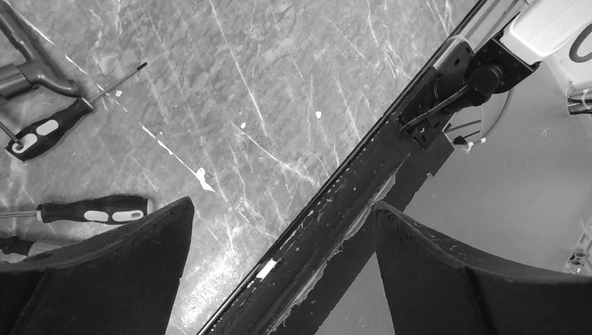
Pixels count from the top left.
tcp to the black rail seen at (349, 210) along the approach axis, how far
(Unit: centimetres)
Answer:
Estimated 14.8 centimeters.
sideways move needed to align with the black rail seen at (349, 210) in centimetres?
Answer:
Best guess: 8.2 centimeters to the right.
